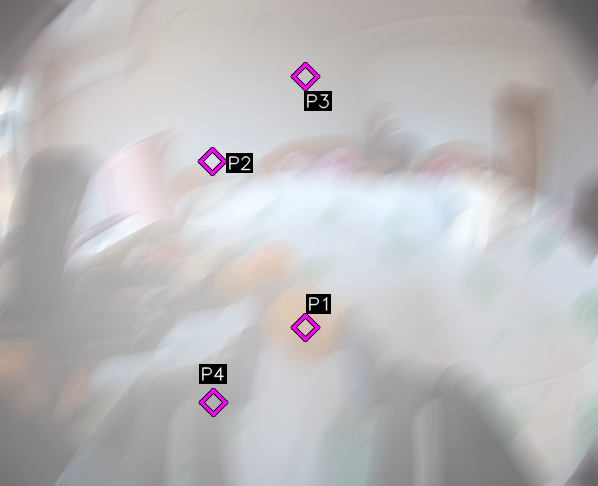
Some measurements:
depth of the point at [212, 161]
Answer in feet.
8
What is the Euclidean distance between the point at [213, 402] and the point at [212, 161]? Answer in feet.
9
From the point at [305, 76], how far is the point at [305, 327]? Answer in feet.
13
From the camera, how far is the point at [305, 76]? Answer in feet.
9
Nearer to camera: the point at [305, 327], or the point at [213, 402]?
point at [213, 402]
